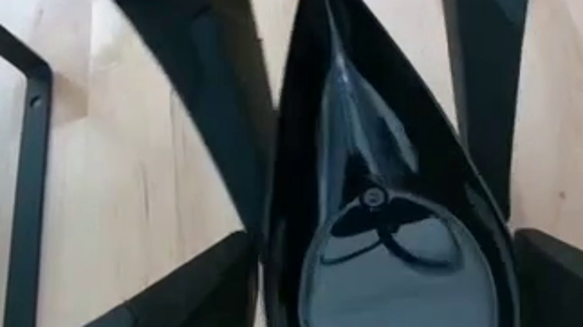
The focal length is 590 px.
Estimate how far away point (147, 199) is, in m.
0.263
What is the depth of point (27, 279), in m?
0.260
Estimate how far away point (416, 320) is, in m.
0.099
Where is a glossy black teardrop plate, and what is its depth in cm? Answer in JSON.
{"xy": [394, 309], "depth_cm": 9.9}
